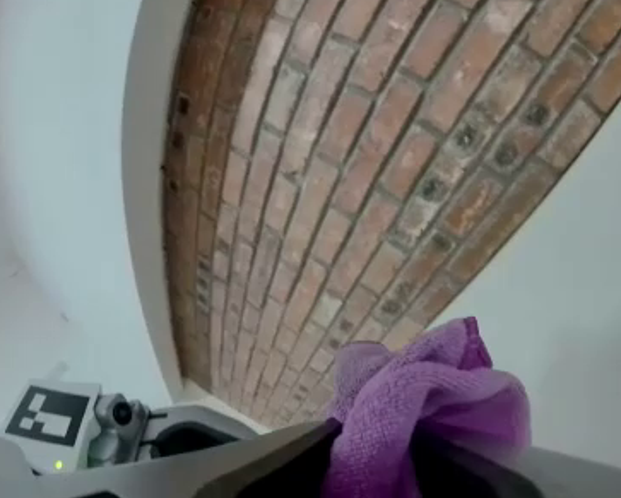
For this image, determine the depth of the spot at pixel (250, 129). Roughly is fine. Say it as you would aloud.
Four hundred eighty-three millimetres.
Ranking the spot at pixel (159, 329) and the spot at pixel (139, 300) by distance from the camera, which comes out farther?
The spot at pixel (159, 329).
Could you estimate how far the spot at pixel (351, 382) is from the camera? Roughly is fine. Say it as you would aloud.
One hundred four millimetres.
Distance of the spot at pixel (236, 91) from the lens? Roughly is fine. Say it as you would aloud.
Four hundred sixty-two millimetres.
Along the viewing direction, how far away is the spot at pixel (572, 100)? Roughly is fine. Say it as you would aloud.
Two hundred twenty-eight millimetres.
